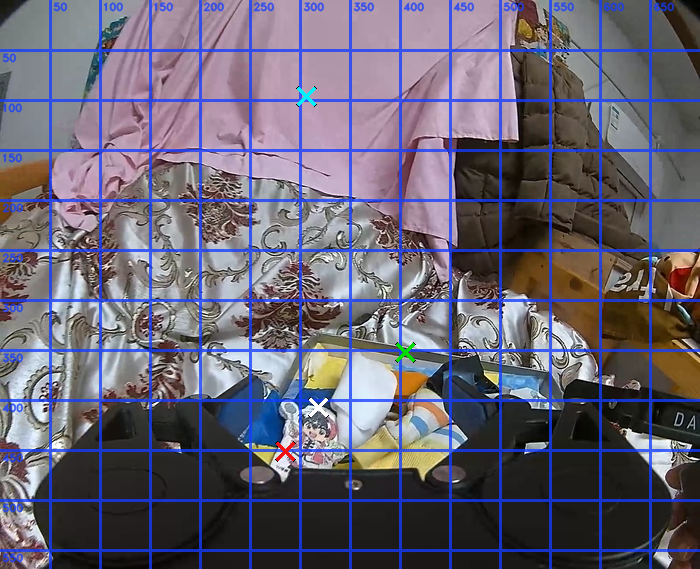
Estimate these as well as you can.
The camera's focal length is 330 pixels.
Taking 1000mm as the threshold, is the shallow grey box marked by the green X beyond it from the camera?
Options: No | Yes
No
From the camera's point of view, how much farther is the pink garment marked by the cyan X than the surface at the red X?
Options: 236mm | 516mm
516mm
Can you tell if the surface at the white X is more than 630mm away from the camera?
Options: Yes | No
No
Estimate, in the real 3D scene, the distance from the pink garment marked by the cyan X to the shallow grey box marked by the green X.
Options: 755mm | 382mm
755mm
